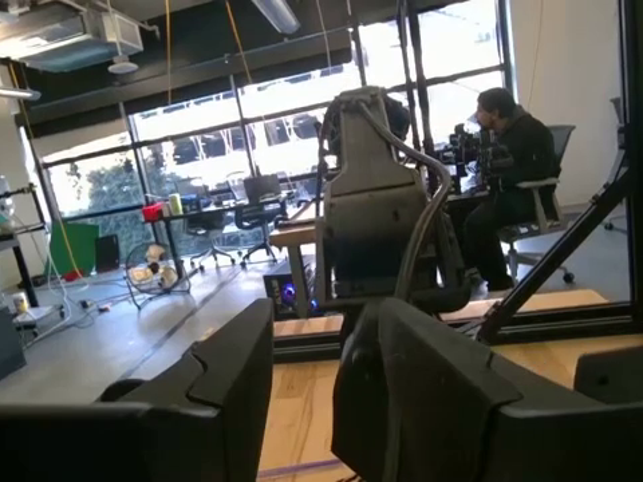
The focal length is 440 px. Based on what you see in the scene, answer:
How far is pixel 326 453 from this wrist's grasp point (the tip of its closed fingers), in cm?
45.9

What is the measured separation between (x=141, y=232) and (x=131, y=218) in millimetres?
194

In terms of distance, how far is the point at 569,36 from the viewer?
3.944 meters

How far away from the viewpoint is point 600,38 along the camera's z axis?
390.6 cm

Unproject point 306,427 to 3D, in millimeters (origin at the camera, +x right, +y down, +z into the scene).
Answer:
(-21, 244, 563)

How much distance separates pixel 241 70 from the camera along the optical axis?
4.666 meters

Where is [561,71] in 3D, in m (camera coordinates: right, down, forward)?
(2.119, -1.500, 3.985)

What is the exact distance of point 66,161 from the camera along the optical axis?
4958mm

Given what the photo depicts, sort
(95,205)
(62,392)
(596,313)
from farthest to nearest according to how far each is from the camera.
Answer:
(95,205) > (62,392) > (596,313)

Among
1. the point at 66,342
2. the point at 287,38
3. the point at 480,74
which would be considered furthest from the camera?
the point at 287,38

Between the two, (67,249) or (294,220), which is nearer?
(294,220)

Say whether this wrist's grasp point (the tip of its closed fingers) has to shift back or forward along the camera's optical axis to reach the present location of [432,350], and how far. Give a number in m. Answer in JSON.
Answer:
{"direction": "back", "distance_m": 0.032}

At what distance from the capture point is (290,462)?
50.1 cm

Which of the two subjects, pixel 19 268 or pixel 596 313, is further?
pixel 19 268

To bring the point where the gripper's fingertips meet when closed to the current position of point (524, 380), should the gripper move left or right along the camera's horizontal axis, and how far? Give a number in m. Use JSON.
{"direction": "right", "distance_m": 0.029}

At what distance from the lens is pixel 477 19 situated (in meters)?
4.142

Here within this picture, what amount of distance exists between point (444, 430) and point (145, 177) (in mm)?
5331

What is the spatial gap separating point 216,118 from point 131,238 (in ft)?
5.713

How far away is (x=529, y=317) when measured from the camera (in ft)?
2.381

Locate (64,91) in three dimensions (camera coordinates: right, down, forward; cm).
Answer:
(-302.7, -176.6, 488.7)

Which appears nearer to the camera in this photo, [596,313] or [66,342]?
[596,313]

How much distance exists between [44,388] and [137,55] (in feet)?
12.064

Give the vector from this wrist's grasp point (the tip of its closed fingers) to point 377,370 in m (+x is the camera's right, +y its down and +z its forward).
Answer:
(0.023, 0.038, 0.088)

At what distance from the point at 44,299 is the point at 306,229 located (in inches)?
157.39

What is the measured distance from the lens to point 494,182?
2.229 metres

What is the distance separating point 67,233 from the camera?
4.798 m

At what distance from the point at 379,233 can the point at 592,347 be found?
542mm
